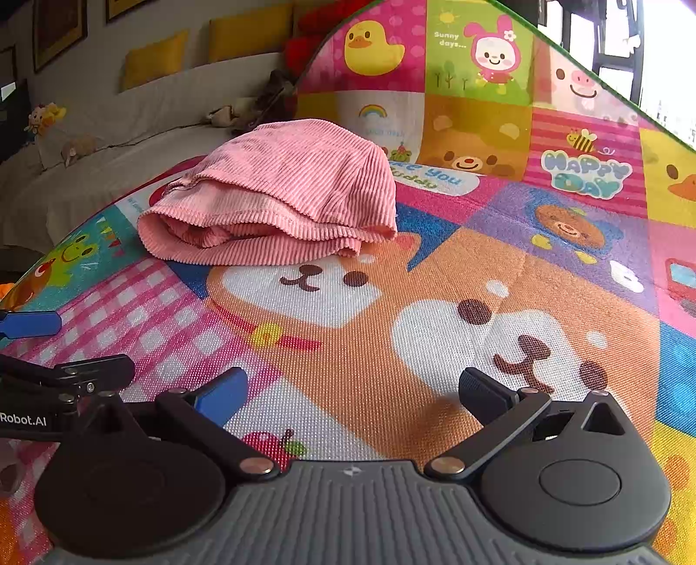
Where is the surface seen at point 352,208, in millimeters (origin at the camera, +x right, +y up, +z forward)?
(-1, 67, 248)

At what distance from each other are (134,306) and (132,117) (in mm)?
1581

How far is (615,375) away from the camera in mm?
146

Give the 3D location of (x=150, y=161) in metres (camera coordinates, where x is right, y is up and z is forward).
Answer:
(-0.608, 0.400, 0.772)

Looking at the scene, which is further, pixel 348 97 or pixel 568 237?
pixel 348 97

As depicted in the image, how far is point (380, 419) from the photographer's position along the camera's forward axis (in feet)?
0.46

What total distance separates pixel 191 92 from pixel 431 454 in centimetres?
151.9

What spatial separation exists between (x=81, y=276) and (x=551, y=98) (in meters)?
0.68

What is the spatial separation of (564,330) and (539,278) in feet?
0.17

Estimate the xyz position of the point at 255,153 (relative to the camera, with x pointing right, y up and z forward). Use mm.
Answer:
(-86, 125, 258)

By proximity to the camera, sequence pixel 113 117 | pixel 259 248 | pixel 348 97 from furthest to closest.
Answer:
pixel 113 117 > pixel 348 97 > pixel 259 248

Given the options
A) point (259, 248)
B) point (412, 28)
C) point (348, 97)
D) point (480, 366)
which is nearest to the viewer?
point (480, 366)

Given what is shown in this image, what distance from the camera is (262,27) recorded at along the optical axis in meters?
0.98

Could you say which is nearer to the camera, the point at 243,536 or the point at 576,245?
the point at 243,536

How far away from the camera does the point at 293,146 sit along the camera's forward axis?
0.27 metres

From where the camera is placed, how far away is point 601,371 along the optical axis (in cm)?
14.8

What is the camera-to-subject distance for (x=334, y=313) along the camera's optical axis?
7.52 inches

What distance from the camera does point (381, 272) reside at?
221 millimetres

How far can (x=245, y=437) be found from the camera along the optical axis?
0.13 metres

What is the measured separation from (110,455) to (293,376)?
11.4 cm

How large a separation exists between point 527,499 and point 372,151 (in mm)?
313

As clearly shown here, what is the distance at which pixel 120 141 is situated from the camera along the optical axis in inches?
46.56

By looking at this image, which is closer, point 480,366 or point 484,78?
point 480,366
